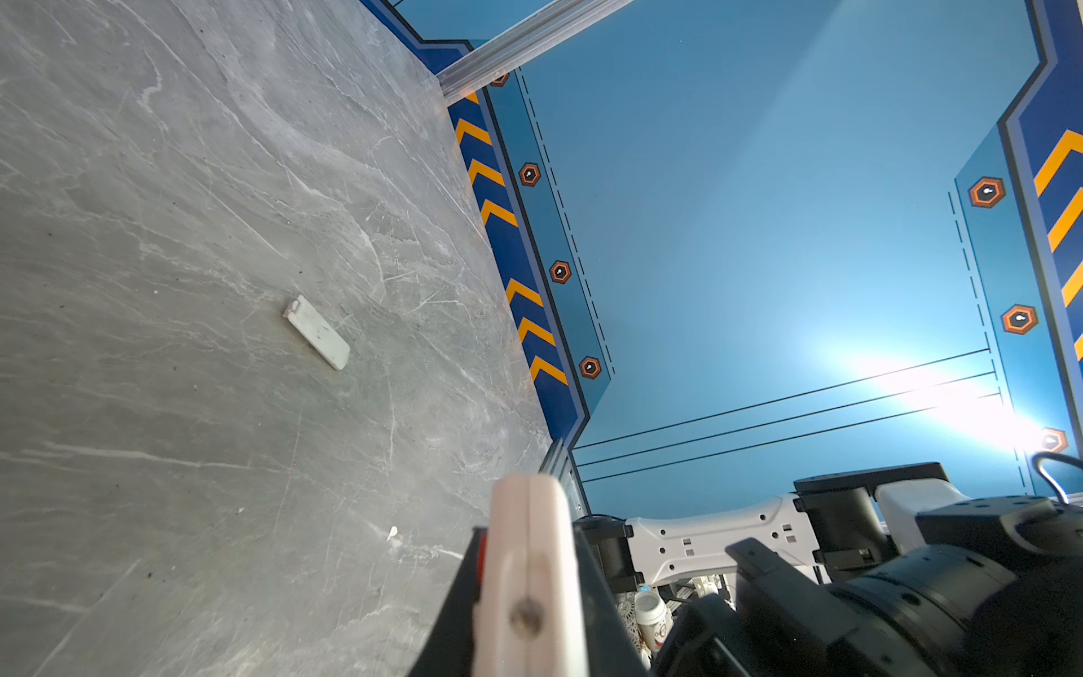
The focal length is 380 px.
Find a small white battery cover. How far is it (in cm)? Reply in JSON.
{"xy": [316, 333], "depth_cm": 29.1}
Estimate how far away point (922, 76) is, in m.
0.592
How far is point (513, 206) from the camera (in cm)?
79.6
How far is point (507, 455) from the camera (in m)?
0.560
